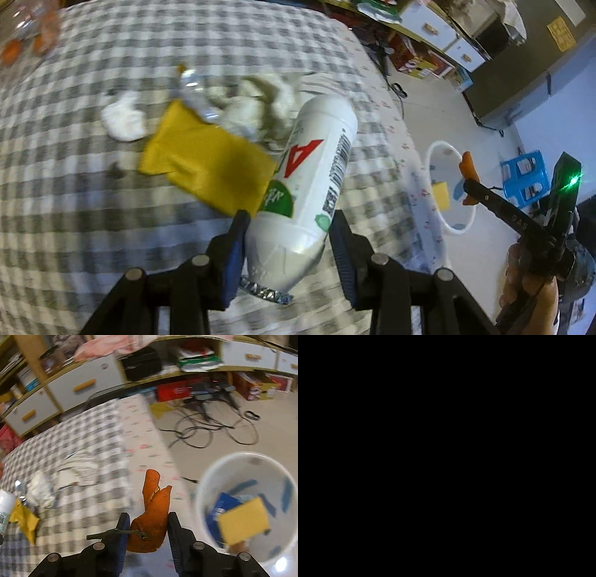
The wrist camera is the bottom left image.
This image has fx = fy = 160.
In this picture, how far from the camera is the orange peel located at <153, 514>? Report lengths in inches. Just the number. 4.6
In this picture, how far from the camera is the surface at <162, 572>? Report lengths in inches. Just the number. 5.7
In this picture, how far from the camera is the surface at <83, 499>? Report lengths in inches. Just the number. 9.0
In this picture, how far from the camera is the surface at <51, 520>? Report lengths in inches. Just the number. 8.5
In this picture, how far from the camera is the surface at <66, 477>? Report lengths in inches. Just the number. 10.0
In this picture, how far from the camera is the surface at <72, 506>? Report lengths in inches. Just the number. 8.9
